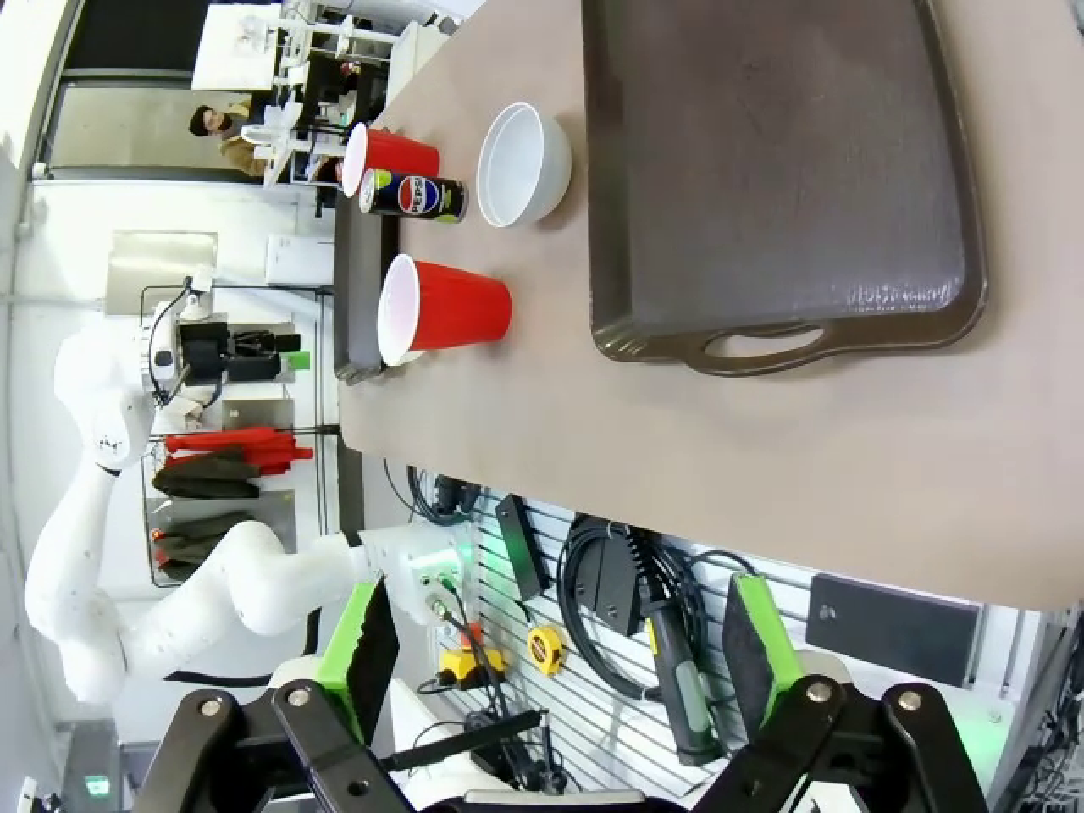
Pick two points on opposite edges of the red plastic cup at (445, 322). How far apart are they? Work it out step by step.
Physical size ≈ 12.8 cm
Edge pixels: (380, 305), (501, 337)
Size in pixels = sqrt((501 - 380)^2 + (337 - 305)^2) = 125 px
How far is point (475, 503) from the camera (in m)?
0.985
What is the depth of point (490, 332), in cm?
60.6
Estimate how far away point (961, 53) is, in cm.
22.2
